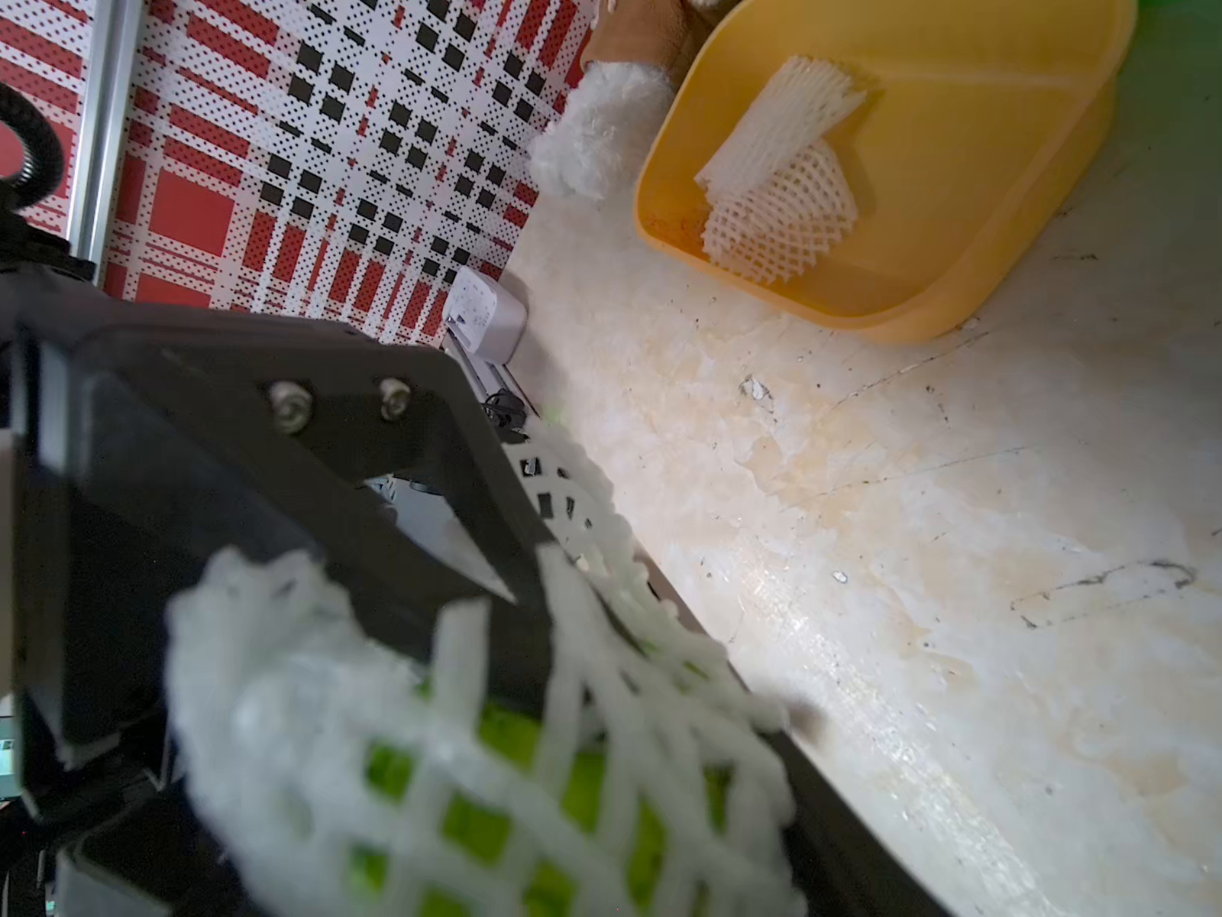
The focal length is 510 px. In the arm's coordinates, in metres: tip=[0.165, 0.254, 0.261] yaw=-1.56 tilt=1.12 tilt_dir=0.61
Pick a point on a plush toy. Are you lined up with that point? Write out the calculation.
Plush toy: at (587, 157)
Where the gripper would land if lowered straight down: (944, 701)
Offset right in the image ≈ -0.122 m
Offset up in the image ≈ 0.357 m
Image right, in the arm's axes = (cos(yaw), sin(yaw)) = (cos(-1.56), sin(-1.56)) = (0.011, -1.000)
Image up, in the arm's axes = (-sin(yaw), cos(yaw)) = (1.000, 0.011)
Move = offset right * image right + offset up * image up = -0.122 * (0.011, -1.000) + 0.357 * (1.000, 0.011) = (0.356, 0.126) m
Goal = tip + move = (0.165, 0.254) + (0.356, 0.126) = (0.521, 0.380) m
Distance to move = sqrt(0.356^2 + 0.126^2) = 0.378 m
Lined up (within 0.02 m)? 0.378 >= 0.02, so no
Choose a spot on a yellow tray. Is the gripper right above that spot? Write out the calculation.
Yellow tray: at (969, 141)
Where the gripper would land if lowered straight down: (944, 701)
Offset right in the image ≈ 0.077 m
Offset up in the image ≈ 0.264 m
Image right, in the arm's axes = (cos(yaw), sin(yaw)) = (cos(-1.56), sin(-1.56)) = (0.011, -1.000)
Image up, in the arm's axes = (-sin(yaw), cos(yaw)) = (1.000, 0.011)
Move = offset right * image right + offset up * image up = 0.077 * (0.011, -1.000) + 0.264 * (1.000, 0.011) = (0.265, -0.074) m
Goal = tip + move = (0.165, 0.254) + (0.265, -0.074) = (0.430, 0.180) m
Distance to move = sqrt(0.265^2 + (-0.074)^2) = 0.275 m
Lined up (within 0.02 m)? 0.275 >= 0.02, so no
